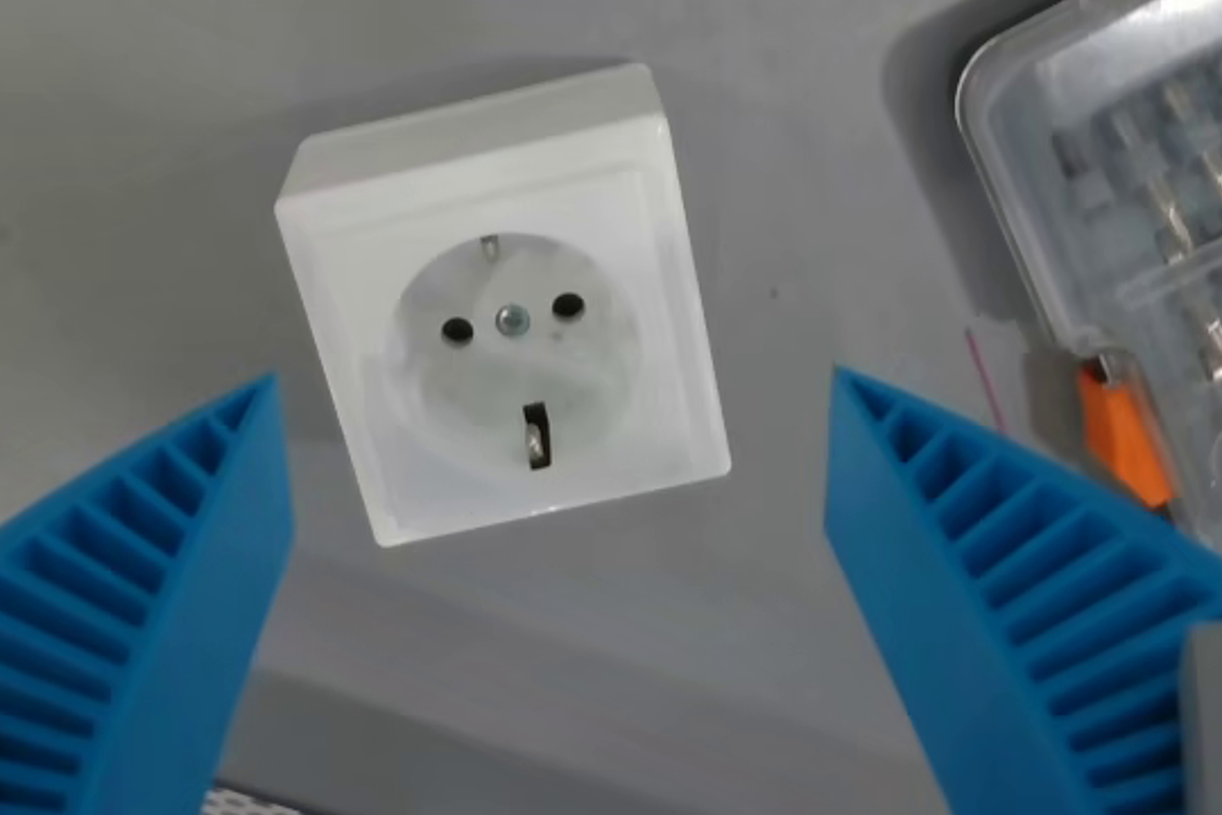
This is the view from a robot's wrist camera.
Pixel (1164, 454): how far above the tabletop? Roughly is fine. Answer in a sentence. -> Pixel (1164, 454) is 2 centimetres above the tabletop.
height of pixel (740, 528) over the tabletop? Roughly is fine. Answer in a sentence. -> Pixel (740, 528) is 0 centimetres above the tabletop.
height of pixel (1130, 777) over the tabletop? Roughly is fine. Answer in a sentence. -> Relative to the tabletop, the height of pixel (1130, 777) is 16 centimetres.
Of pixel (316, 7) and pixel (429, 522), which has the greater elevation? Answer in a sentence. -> Of pixel (316, 7) and pixel (429, 522), pixel (429, 522) is higher.
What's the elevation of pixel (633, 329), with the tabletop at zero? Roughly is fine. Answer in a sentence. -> Pixel (633, 329) is 5 centimetres above the tabletop.
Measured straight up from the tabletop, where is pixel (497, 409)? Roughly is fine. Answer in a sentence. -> Pixel (497, 409) is 4 centimetres above the tabletop.
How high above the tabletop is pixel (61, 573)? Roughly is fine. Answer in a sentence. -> Measured up from the tabletop, pixel (61, 573) is at 14 centimetres.
